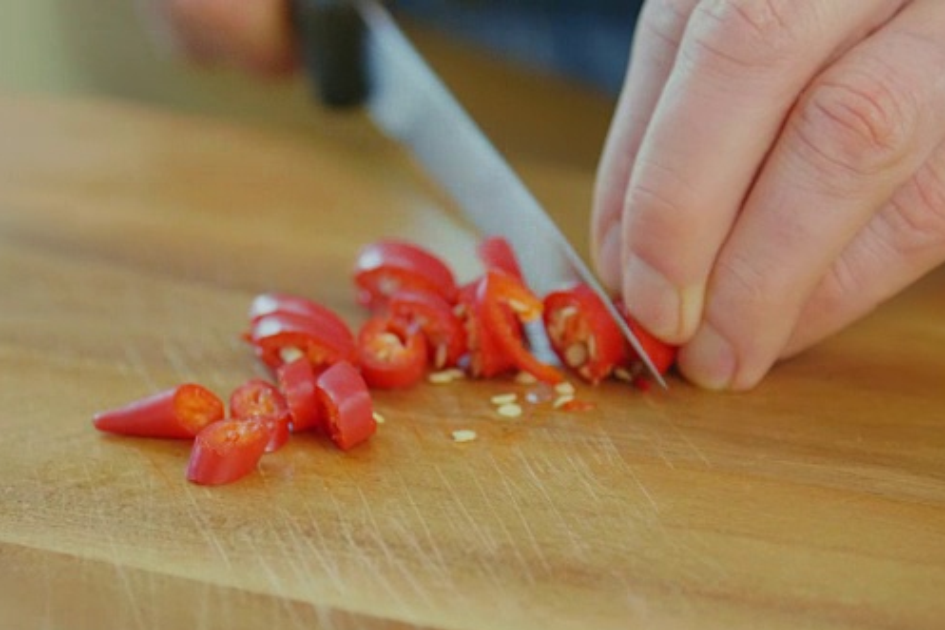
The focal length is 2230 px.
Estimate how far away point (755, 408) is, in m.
0.34
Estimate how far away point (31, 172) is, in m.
0.45
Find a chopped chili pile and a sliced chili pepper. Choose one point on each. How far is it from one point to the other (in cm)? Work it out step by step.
Chopped chili pile: pixel (390, 358), depth ≈ 34.9 cm
Sliced chili pepper: pixel (164, 413), depth ≈ 33.2 cm
Gap in the image plane ≈ 3.5 cm
Depth gap = 34.9 − 33.2 = 1.7 cm
Distance = √(gap in the image plane² + depth gap²) = √(3.5² + 1.7²) = 3.9 cm
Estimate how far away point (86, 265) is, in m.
0.40
